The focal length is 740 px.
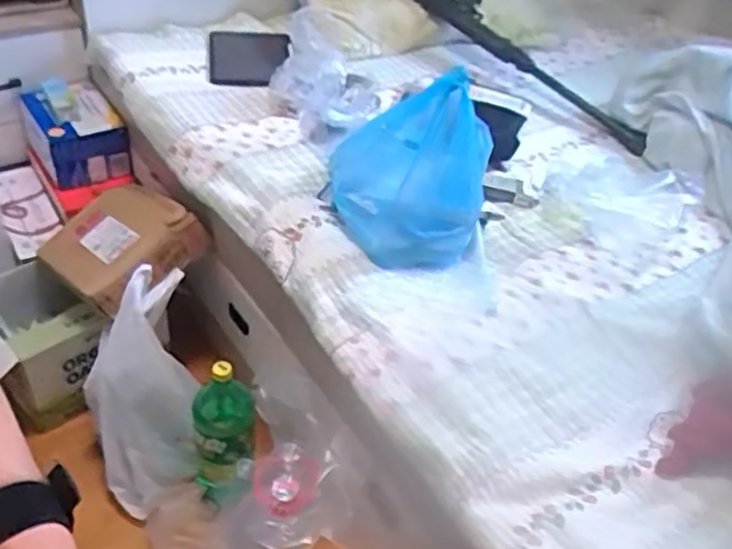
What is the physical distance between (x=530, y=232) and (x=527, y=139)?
0.762ft

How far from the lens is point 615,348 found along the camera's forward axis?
1085mm

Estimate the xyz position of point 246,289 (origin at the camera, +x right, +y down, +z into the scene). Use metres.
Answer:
(-0.207, 0.026, 1.288)

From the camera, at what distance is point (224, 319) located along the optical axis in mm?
1429

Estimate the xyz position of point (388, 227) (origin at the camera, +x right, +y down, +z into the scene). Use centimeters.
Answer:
(3.5, -7.4, 115.8)

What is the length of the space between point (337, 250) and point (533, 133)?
48.3 centimetres

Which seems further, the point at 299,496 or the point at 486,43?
the point at 486,43

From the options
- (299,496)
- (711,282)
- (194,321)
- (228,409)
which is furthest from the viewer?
(194,321)

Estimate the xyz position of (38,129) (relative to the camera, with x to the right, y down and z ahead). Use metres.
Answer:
(-0.690, -0.306, 1.564)

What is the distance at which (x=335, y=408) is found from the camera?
107.7 cm

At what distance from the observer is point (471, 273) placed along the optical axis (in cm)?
116.3

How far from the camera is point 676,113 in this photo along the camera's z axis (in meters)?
1.293

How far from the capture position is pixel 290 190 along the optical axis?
4.115 ft

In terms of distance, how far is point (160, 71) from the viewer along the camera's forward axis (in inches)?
59.28

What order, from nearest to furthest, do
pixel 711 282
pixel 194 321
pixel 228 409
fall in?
pixel 711 282, pixel 228 409, pixel 194 321

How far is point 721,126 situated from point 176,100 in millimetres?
1016

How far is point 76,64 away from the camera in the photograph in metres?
1.613

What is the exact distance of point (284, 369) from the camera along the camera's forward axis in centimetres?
127.4

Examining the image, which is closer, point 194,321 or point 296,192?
point 296,192

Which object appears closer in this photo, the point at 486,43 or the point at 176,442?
the point at 176,442

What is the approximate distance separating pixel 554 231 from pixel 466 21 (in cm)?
64.8

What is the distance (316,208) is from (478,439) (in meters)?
0.480

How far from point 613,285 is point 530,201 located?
197 millimetres
